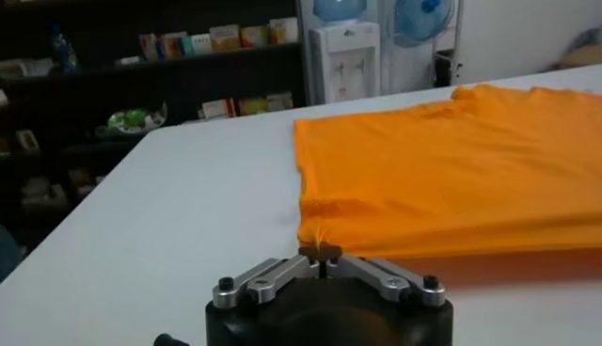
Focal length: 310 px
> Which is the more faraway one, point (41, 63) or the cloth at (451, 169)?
point (41, 63)
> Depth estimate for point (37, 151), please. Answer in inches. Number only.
65.9
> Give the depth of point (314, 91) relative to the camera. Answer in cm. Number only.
170.7
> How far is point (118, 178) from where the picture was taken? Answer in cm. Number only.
48.0
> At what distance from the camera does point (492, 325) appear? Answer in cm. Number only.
20.4
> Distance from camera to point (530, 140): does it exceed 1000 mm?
No.
